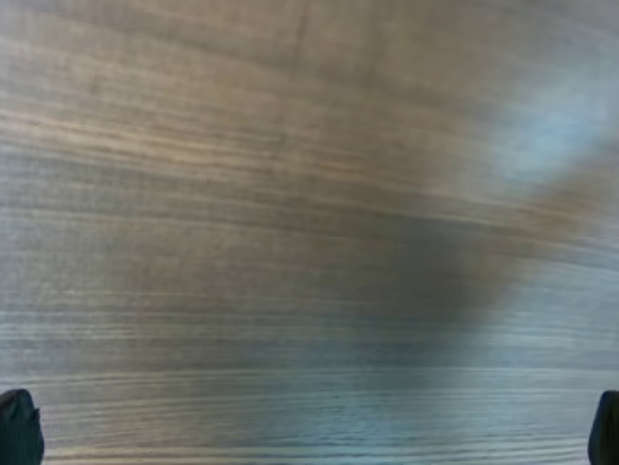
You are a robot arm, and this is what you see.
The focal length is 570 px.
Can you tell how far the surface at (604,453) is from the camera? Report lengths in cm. 9.2cm or so.
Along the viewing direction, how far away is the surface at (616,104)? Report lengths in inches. Roughly 12.3in.
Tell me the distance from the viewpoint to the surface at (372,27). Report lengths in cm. Roughly 24.6cm.
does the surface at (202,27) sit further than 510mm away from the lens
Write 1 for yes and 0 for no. 0
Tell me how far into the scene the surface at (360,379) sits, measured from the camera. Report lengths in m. Somewhere near 0.285m.
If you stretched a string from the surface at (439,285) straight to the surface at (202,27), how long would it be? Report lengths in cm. It's about 16.8cm.
